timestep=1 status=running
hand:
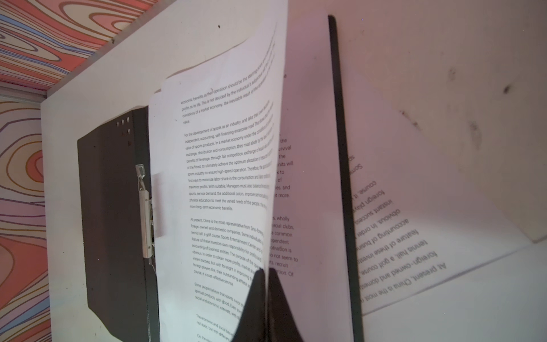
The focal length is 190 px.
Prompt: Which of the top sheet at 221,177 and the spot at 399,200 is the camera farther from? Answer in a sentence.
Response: Between the top sheet at 221,177 and the spot at 399,200, the more distant from the lens is the top sheet at 221,177.

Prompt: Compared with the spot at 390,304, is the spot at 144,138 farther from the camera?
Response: yes

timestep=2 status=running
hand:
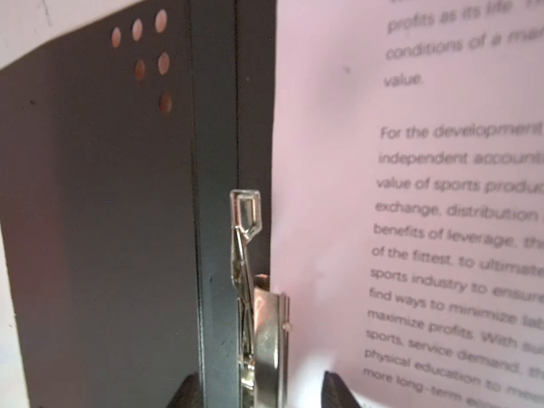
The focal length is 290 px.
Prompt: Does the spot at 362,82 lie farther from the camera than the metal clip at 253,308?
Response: no

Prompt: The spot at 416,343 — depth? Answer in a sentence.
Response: Looking through the camera, the spot at 416,343 is about 9.2 centimetres away.

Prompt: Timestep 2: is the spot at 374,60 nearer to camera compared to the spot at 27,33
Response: yes

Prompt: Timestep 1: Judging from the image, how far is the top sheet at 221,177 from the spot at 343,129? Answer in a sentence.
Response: The vector from the top sheet at 221,177 to the spot at 343,129 has a length of 11.8 centimetres.

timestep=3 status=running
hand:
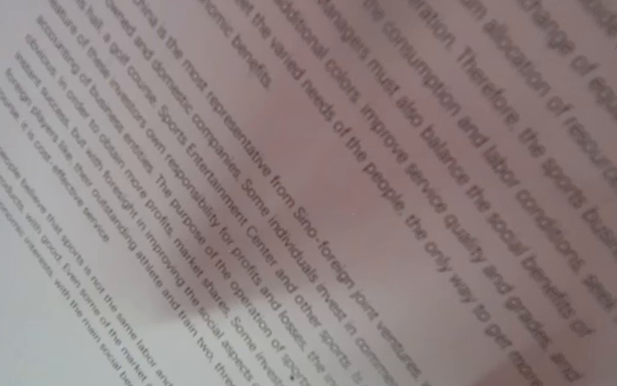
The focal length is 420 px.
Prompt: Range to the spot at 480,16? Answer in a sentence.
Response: In camera coordinates, the spot at 480,16 has a depth of 8.3 centimetres.

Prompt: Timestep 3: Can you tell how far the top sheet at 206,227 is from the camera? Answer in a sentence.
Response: The top sheet at 206,227 has a depth from the camera of 10.7 centimetres.

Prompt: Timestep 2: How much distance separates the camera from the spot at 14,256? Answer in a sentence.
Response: The camera sees the spot at 14,256 at a depth of 23.9 centimetres.

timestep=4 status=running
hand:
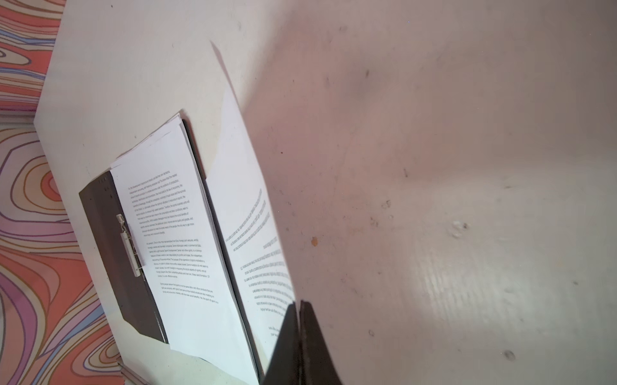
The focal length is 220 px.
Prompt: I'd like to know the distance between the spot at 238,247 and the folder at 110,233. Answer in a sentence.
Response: The distance separating the spot at 238,247 and the folder at 110,233 is roughly 37.1 centimetres.

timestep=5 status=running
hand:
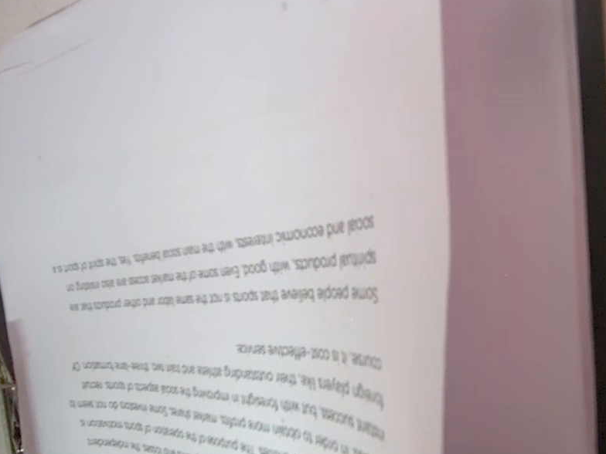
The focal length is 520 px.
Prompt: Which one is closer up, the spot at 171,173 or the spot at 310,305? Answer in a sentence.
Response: Looking at the spot at 171,173 and the spot at 310,305, the camera sits closer to the spot at 310,305.

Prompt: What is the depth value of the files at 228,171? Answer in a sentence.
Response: Seen from the camera, the files at 228,171 lie at a depth of 13.4 centimetres.

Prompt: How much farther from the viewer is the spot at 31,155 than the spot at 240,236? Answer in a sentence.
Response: The range offset of the spot at 31,155 beyond the spot at 240,236 is 7.8 centimetres.

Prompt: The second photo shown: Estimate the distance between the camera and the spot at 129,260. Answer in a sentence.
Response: Looking through the camera, the spot at 129,260 is about 14.8 centimetres away.

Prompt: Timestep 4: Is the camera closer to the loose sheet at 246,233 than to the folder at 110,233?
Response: yes

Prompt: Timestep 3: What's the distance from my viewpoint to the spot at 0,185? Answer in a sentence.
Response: The depth of the spot at 0,185 is 12.6 centimetres.

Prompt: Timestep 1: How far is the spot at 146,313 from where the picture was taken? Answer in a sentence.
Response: The camera depth at the spot at 146,313 is 25.8 centimetres.

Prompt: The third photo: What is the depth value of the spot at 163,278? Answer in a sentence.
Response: Along the camera's viewing axis, the spot at 163,278 is 11.4 centimetres out.

